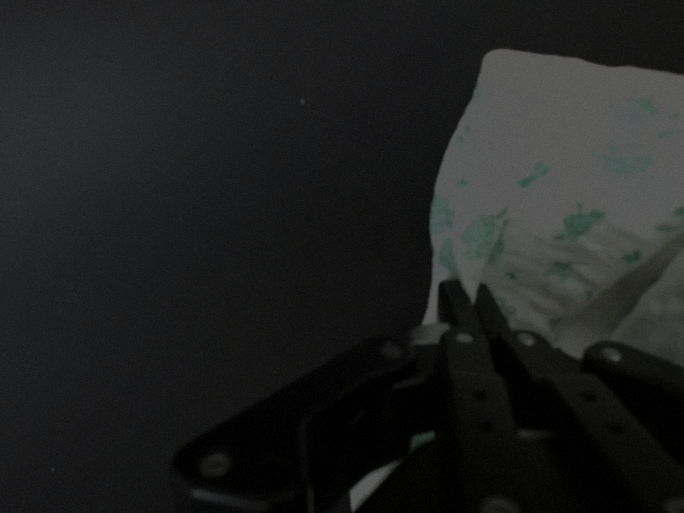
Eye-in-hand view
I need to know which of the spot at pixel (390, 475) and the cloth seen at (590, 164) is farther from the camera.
The cloth seen at (590, 164).
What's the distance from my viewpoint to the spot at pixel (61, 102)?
Estimated at 0.170 m.
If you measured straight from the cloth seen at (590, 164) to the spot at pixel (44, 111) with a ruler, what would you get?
Somewhere around 0.169 m.
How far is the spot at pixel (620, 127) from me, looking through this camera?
Somewhere near 0.147 m.
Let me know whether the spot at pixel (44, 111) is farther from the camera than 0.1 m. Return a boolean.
True
